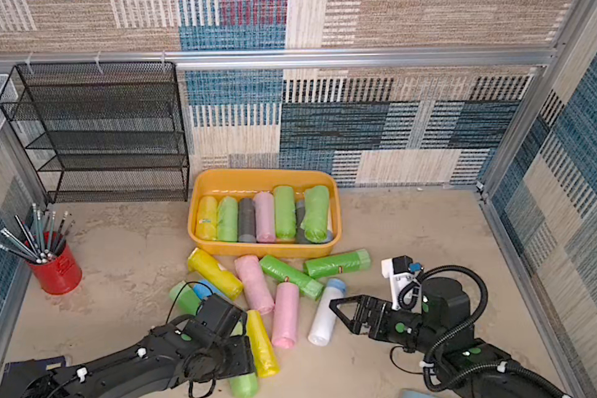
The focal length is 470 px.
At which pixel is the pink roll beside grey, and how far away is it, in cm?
(264, 200), 114.4 cm
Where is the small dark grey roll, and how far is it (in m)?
(246, 207), 1.144 m
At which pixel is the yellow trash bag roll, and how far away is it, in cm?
(207, 213), 113.0 cm
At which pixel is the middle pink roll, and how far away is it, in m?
(286, 294), 0.994 m
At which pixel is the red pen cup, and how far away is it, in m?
(61, 275), 1.081 m
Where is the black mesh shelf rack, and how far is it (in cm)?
(92, 131), 111.4 cm
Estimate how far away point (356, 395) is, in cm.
89.8
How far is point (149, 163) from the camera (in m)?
1.185
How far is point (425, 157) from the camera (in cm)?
120.4
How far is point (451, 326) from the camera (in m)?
0.665
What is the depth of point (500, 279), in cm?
106.7
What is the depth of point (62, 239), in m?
0.989
